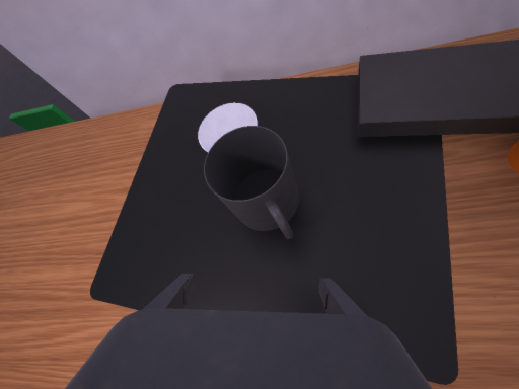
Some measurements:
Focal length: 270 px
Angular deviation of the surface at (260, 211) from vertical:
0°
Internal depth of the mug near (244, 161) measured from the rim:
99 mm
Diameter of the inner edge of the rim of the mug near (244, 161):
88 mm
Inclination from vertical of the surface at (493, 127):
0°
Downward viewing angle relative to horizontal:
62°
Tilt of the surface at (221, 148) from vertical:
0°
